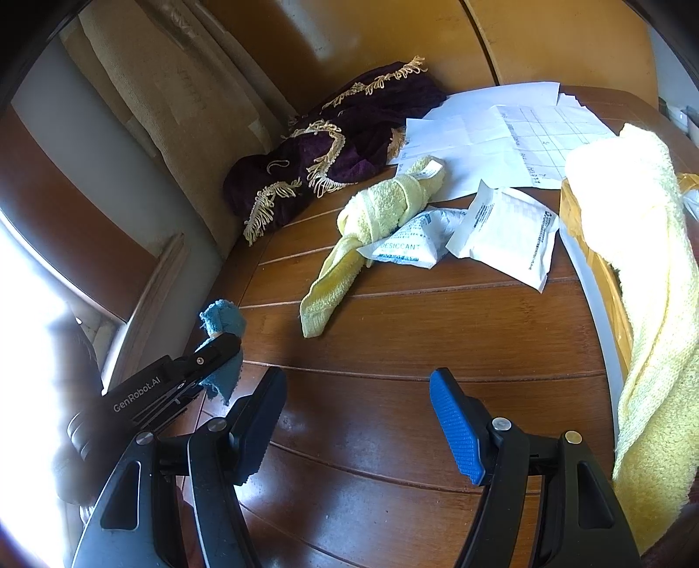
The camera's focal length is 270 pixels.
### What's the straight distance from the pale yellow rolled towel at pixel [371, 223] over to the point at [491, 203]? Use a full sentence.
A string stretched from the pale yellow rolled towel at pixel [371, 223] to the point at [491, 203] would measure 9.4 centimetres.

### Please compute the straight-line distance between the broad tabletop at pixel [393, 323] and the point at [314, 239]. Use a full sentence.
distance from the broad tabletop at pixel [393, 323] to the point at [314, 239] is roughly 15.3 centimetres

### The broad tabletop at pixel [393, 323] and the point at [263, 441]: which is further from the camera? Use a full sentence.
Of the pair the broad tabletop at pixel [393, 323] and the point at [263, 441], the one farther out is the broad tabletop at pixel [393, 323].

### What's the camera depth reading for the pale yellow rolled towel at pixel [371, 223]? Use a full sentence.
The camera sees the pale yellow rolled towel at pixel [371, 223] at a depth of 20.3 centimetres.

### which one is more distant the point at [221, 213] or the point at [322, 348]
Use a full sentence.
In terms of distance to the camera, between the point at [221, 213] and the point at [322, 348] the larger belongs to the point at [221, 213].

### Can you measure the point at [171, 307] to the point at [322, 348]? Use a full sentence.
In the real scene, the point at [171, 307] and the point at [322, 348] are separated by 26.1 centimetres, point to point.

